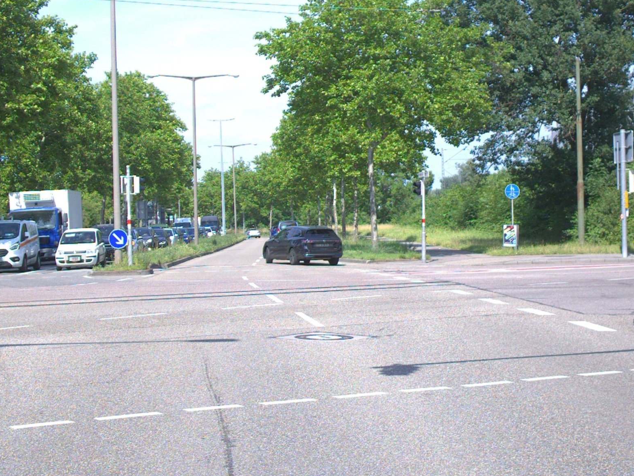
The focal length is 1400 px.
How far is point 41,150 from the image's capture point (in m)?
74.7

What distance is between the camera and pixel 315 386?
40.0ft

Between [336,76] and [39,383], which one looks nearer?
[39,383]

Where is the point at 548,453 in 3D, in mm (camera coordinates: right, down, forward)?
(1456, 1344, 8802)

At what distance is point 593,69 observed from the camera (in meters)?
63.4

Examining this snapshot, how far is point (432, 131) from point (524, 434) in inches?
1884

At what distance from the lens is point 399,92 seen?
5624cm

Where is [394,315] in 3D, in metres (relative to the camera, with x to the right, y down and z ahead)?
(1.14, 1.13, 20.51)

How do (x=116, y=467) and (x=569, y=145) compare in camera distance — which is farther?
(x=569, y=145)

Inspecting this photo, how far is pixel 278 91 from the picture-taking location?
60.0 meters

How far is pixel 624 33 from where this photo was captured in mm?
67331

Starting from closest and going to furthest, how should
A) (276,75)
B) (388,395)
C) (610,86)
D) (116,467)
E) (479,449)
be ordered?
(116,467) < (479,449) < (388,395) < (276,75) < (610,86)

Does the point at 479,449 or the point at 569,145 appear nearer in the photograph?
the point at 479,449

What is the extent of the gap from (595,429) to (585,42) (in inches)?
2204

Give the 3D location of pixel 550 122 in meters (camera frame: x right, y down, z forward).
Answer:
(10.66, -5.22, 63.81)

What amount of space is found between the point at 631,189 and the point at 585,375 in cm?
4916

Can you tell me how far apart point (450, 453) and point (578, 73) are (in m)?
55.9

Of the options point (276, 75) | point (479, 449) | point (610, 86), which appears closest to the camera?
point (479, 449)

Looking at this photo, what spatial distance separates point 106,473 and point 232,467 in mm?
757

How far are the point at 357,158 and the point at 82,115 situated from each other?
15.3m

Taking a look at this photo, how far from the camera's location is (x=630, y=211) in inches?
2323

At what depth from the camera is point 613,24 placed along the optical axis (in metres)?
63.7

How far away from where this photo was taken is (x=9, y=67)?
49974 mm
